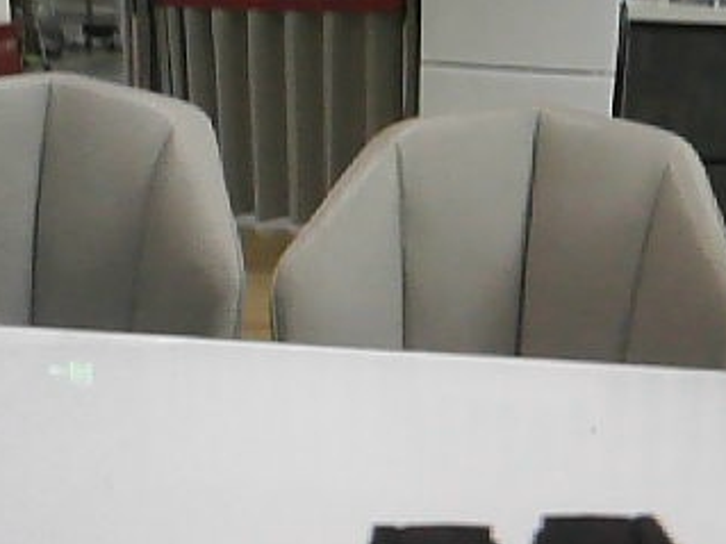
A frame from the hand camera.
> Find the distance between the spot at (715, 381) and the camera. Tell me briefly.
Close to 84.7 cm.
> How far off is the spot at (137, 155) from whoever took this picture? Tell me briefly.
Looks like 122.8 cm.
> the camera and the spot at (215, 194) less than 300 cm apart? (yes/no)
yes
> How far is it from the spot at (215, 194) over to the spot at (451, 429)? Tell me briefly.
The distance is about 50.3 cm.
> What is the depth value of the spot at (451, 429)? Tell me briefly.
Estimated at 76.6 cm.
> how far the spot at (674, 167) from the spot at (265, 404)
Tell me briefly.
Straight line: 53.4 cm.
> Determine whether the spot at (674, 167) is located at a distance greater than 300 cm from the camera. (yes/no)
no
